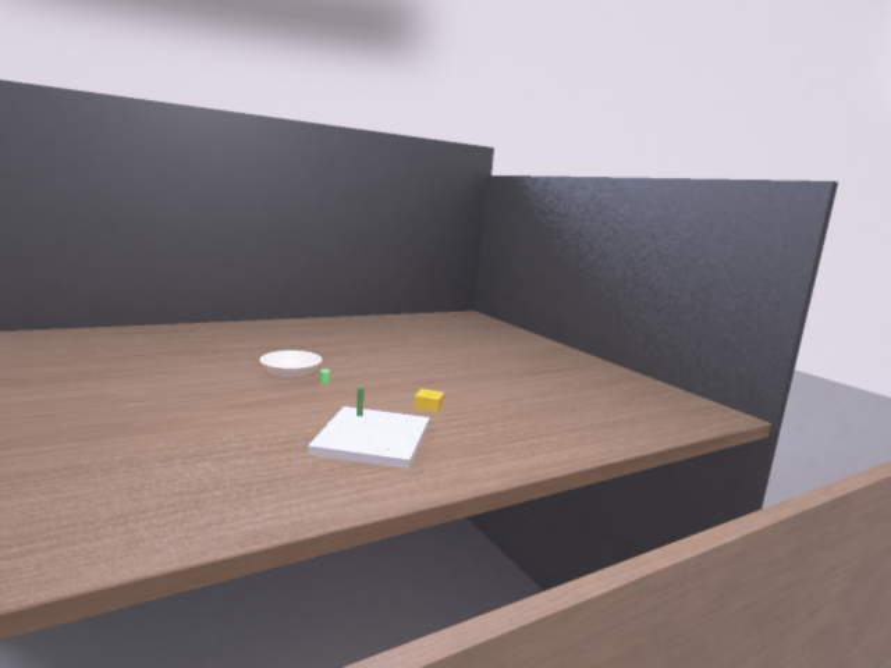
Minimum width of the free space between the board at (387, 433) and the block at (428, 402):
0.07 meters
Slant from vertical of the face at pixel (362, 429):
90 deg
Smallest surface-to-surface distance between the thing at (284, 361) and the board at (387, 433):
0.18 meters
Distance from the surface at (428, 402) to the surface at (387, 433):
0.16 meters
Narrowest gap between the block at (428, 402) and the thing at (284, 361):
0.23 meters
